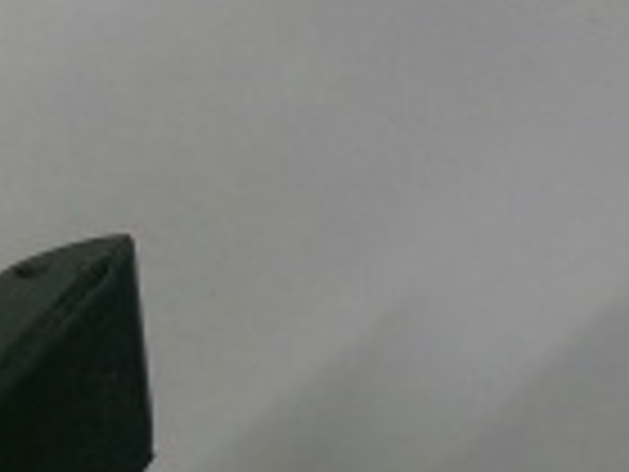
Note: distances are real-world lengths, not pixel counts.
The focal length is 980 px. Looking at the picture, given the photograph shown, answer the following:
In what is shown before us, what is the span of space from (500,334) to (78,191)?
0.066m

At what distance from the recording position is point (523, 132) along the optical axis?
0.143 meters

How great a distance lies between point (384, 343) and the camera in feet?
0.432

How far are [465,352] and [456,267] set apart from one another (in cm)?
1.3

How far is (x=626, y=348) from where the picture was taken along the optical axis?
0.126m

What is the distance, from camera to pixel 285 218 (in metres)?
0.142

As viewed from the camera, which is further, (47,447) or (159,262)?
(159,262)

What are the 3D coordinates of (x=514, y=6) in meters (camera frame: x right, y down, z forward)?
(0.032, -0.037, 0.152)

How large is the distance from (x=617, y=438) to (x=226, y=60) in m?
0.082

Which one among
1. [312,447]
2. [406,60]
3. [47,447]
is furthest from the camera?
[406,60]

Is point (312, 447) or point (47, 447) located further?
point (312, 447)

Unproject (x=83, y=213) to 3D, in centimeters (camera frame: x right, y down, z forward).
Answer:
(-3.3, -0.3, 14.7)

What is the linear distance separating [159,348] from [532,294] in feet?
0.169

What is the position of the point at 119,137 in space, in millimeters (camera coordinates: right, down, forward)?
(-29, -15, 152)

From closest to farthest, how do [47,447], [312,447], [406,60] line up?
[47,447]
[312,447]
[406,60]

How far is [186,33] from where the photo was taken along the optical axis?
0.159 meters

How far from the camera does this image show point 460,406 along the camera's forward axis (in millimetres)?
127

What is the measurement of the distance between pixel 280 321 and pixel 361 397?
0.016 meters

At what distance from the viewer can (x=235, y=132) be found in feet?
0.491

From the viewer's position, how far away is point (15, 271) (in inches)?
3.61

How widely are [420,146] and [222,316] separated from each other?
38 mm

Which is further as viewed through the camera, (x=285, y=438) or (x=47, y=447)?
(x=285, y=438)

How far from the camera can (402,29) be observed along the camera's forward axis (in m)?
0.153
